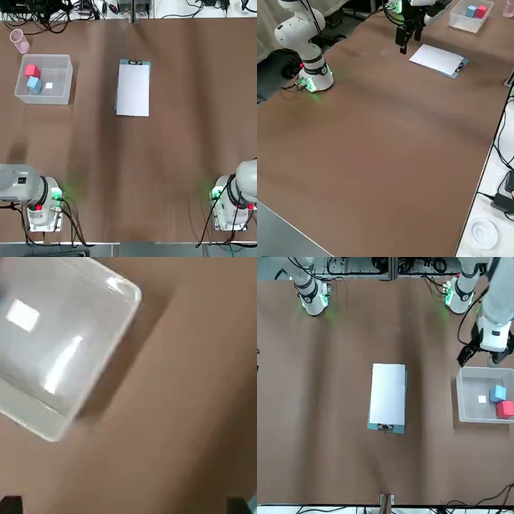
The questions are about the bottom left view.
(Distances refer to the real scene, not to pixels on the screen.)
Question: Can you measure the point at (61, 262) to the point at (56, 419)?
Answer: 24.8 cm

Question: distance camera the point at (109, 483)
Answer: 58.3 cm

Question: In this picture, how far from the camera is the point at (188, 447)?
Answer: 56.3 cm

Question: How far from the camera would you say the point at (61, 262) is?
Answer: 55.4 cm

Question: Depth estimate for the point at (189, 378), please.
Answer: 55.2 cm

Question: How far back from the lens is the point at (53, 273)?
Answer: 55.8 cm

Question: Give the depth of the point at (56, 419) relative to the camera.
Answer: 54.9 cm

